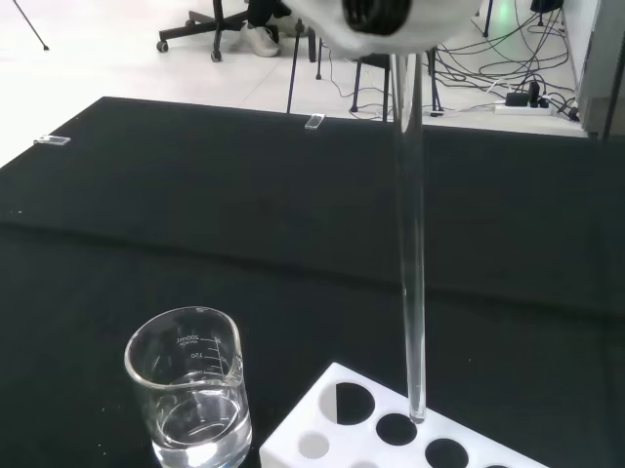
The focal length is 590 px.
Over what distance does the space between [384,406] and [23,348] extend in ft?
1.059

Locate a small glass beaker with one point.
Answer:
[190, 391]

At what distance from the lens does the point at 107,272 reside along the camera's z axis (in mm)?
572

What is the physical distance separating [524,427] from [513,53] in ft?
9.794

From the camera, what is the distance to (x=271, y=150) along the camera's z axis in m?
0.762

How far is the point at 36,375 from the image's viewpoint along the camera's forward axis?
471 millimetres

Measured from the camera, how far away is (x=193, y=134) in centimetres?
80.6

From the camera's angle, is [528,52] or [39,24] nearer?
[528,52]

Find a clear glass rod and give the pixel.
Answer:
(410, 235)

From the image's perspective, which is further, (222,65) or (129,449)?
(222,65)

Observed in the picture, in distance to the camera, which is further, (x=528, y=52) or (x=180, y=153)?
(x=528, y=52)

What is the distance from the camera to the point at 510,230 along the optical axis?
603mm

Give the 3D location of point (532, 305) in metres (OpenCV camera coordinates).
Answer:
(0.186, 0.061, 0.514)

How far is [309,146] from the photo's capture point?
2.511 ft

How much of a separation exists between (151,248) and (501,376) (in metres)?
0.352

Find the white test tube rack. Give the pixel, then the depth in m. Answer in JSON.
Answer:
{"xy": [410, 440], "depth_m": 0.311}

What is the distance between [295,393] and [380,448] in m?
0.148

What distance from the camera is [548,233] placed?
0.598 meters

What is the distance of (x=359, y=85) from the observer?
275.2 cm

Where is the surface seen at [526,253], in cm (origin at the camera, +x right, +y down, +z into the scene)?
(20.1, 1.8, 57.1)
